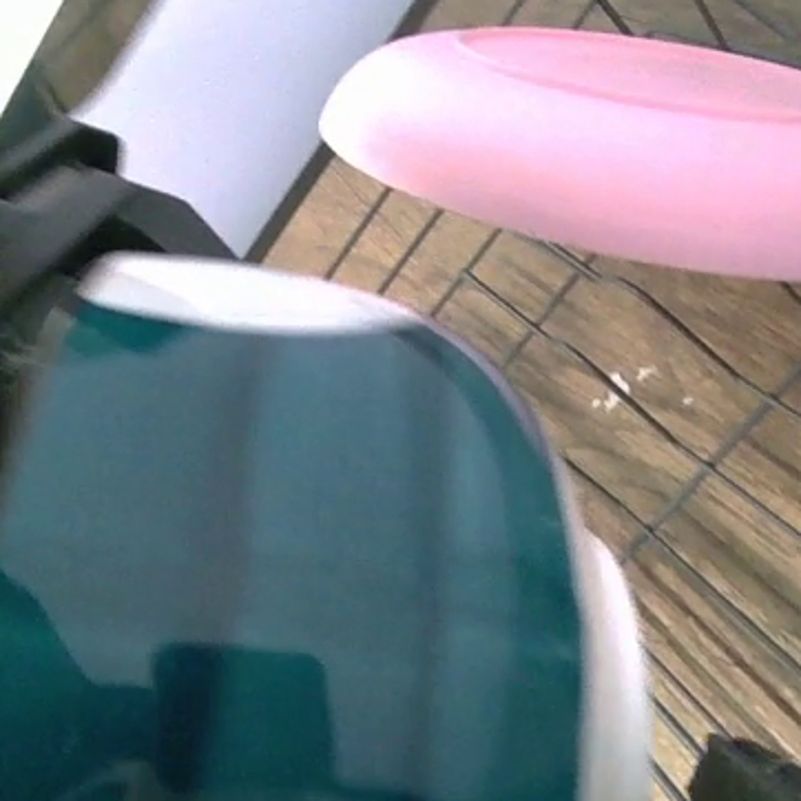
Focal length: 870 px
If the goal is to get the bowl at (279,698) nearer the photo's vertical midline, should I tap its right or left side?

Left.

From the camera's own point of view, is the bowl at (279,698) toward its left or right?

Left.

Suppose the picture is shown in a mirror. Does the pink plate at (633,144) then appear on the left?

Yes.

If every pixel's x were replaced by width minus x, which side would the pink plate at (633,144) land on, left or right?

Left.

